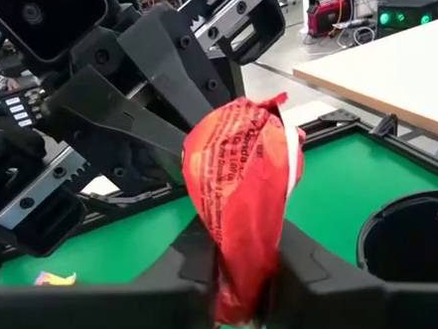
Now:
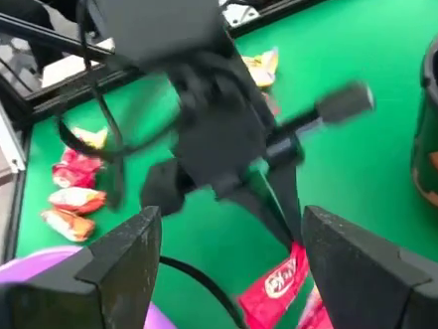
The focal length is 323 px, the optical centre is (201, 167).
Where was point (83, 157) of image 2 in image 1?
hidden
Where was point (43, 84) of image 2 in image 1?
hidden
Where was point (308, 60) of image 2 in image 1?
hidden
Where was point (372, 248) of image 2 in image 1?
on the gripper
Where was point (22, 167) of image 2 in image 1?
out of view
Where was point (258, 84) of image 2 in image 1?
hidden
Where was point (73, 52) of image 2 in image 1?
hidden
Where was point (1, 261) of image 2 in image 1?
out of view
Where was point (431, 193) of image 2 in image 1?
out of view
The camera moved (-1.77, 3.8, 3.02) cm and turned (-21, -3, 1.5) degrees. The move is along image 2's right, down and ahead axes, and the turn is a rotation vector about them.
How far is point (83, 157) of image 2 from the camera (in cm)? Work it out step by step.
Match in image 1: hidden, so can't triangulate
Depth by eye ≈ 43.8 cm
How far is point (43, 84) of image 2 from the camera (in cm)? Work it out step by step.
Match in image 1: hidden, so can't triangulate
Depth by eye ≈ 63.6 cm
